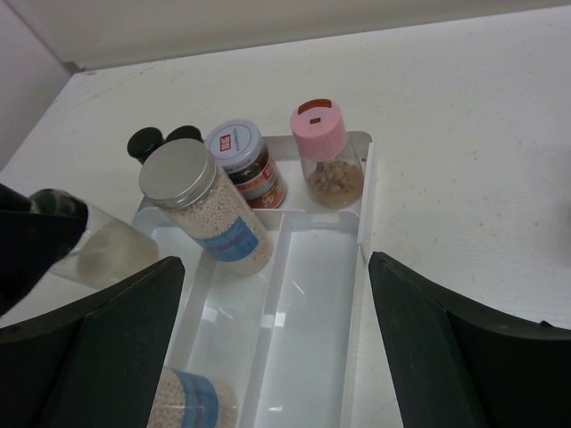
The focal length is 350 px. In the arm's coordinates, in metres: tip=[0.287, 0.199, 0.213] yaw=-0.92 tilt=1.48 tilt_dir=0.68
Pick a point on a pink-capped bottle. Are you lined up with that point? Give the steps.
Pink-capped bottle: pixel (332, 168)
Going straight down, the gripper lands at: (343, 353)
Gap right in the picture ≈ 0.012 m (as if seen from straight overhead; perspective puts the point's pixel left of the landing spot)
Gap up in the picture ≈ 0.157 m
Picture right, in the arm's axes = (cos(yaw), sin(yaw)) = (cos(-0.92), sin(-0.92)) = (0.606, -0.796)
Picture up, in the arm's axes = (-sin(yaw), cos(yaw)) = (0.796, 0.606)
Move = gap right × picture right + gap up × picture up = 0.012 × (0.606, -0.796) + 0.157 × (0.796, 0.606) = (0.132, 0.086) m
Target = tip + move = (0.287, 0.199) + (0.132, 0.086) = (0.419, 0.285) m
Length of the move = √(0.132² + 0.086²) = 0.158 m
Lined up (within 0.02 m)? 0.158 ≥ 0.02, so no
